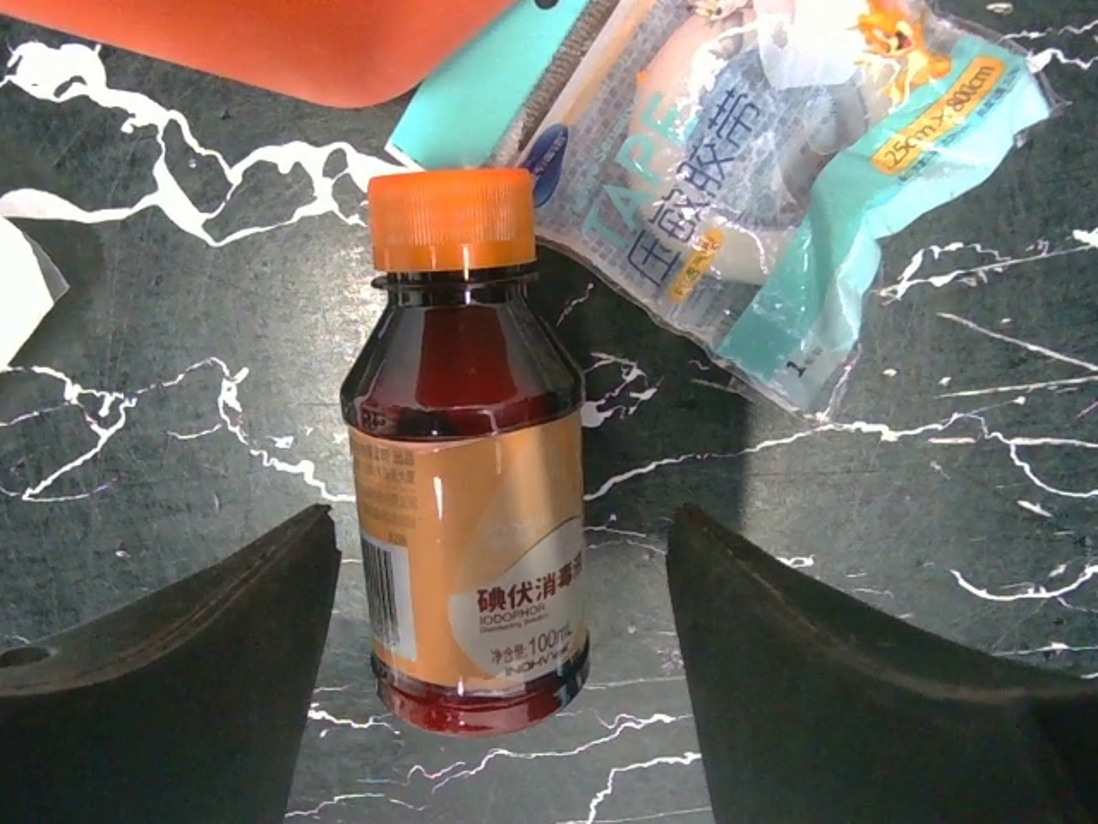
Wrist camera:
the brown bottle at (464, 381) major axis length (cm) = 9.8
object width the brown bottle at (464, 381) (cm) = 3.9
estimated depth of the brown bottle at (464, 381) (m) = 0.120
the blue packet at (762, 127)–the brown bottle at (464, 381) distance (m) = 0.069
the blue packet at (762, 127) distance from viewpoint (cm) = 13.0
